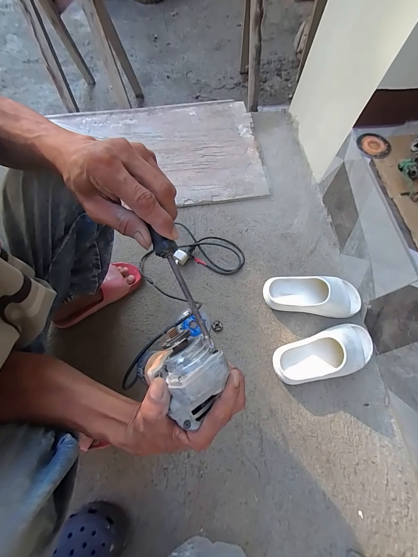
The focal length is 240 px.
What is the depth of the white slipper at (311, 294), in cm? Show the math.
Edges: (263, 288), (361, 301)
True size across the line of sight ≈ 26.5 cm
Size in pixels = √((361 − 263)² + (301 − 288)²) = 99 px
Depth = focal length × true size / size in pixels = 240 × 26.5 / 99 = 64.2 cm
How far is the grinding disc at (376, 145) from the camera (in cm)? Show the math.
Edges: (357, 145), (390, 145)
True size across the line of sight ≈ 8.6 cm
Size in pixels = 390 − 357 = 33 px
Depth = focal length × true size / size in pixels = 240 × 8.6 / 33 = 62.5 cm
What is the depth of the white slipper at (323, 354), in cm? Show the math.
Edges: (275, 372), (372, 340)
True size across the line of sight ≈ 24.8 cm
Size in pixels = √((372 − 275)² + (372 − 340)²) = 102 px
Depth = focal length × true size / size in pixels = 240 × 24.8 / 102 = 58.4 cm
